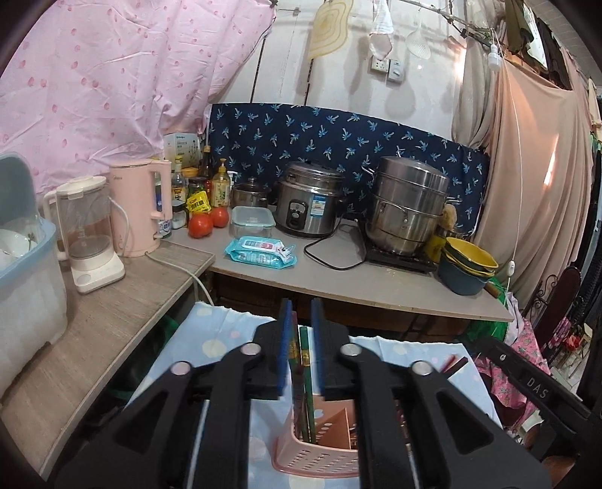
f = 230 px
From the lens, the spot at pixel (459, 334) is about 750 millimetres away.
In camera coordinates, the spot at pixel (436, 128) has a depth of 967 millimetres.
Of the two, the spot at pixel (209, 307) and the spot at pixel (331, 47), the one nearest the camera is the spot at pixel (209, 307).
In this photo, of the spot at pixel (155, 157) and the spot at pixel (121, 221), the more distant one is the spot at pixel (155, 157).
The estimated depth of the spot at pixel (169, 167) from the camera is 471 millimetres.
